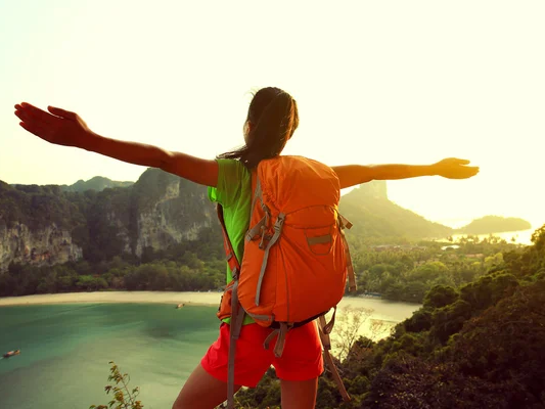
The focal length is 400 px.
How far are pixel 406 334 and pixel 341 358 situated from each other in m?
5.40

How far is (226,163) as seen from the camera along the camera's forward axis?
1.07 metres

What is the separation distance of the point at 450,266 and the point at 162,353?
978 inches

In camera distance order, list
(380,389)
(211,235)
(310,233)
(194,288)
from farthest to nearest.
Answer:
(211,235)
(194,288)
(380,389)
(310,233)

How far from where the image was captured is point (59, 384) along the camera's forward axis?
19439 mm

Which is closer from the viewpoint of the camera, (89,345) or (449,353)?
(449,353)

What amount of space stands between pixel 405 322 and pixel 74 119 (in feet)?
51.5

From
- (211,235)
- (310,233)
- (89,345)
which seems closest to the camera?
(310,233)

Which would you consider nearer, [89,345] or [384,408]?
[384,408]

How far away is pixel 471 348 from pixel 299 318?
706 cm

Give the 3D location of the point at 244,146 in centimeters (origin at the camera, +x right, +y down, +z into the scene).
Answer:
(-8, -17, 118)

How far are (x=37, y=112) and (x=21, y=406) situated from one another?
2124cm

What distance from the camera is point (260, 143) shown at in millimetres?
1136

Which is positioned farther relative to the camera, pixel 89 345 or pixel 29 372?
pixel 89 345

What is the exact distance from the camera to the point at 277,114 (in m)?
1.13

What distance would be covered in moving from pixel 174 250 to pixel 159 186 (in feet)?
34.3

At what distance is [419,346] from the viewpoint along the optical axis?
11.6m

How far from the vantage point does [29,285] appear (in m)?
45.2

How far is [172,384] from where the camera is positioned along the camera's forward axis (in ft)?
59.8

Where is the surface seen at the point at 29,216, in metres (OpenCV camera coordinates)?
(-32.23, 1.55, 53.73)

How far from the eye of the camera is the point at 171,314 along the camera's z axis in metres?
33.3

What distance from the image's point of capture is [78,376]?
20401 millimetres

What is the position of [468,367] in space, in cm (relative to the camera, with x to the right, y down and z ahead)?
(332, 276, 673)
